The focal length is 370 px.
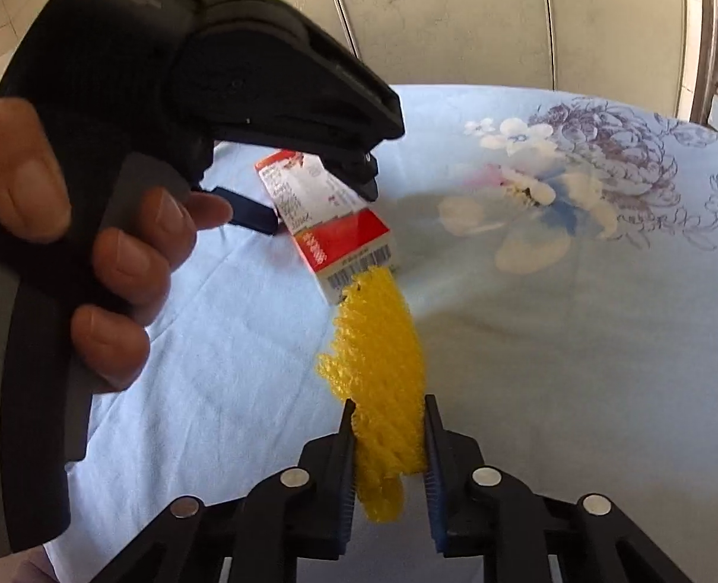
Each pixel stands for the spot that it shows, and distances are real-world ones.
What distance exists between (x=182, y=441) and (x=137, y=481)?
3.6 cm

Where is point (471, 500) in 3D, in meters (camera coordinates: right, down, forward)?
(0.025, 0.047, 0.070)

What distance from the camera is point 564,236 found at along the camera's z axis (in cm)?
15.9

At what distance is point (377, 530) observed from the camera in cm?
10.4

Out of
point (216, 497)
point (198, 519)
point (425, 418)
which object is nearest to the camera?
point (198, 519)

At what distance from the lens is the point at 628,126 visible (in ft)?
0.607

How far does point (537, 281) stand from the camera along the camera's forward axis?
5.85 inches

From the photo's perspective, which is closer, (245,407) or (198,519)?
(198,519)

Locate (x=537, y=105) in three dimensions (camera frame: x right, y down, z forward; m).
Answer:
(0.129, -0.142, 0.223)

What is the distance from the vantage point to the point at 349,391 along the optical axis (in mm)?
120

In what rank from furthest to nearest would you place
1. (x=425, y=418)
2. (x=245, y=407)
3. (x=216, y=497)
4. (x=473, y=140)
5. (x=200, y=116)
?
(x=473, y=140) → (x=245, y=407) → (x=216, y=497) → (x=425, y=418) → (x=200, y=116)

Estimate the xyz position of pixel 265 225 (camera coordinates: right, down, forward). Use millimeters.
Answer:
(-57, -40, 214)

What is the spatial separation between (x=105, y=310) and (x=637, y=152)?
0.935 feet

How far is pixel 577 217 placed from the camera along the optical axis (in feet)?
0.538

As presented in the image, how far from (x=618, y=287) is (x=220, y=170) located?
1.084ft

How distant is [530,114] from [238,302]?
9.34 inches

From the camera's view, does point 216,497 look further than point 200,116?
Yes

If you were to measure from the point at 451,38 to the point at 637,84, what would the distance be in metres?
0.457

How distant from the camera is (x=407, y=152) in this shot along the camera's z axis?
0.243 meters

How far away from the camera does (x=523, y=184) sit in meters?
0.191

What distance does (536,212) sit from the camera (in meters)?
0.175

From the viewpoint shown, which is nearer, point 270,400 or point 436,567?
point 436,567

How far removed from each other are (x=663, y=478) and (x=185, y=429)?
20.1cm
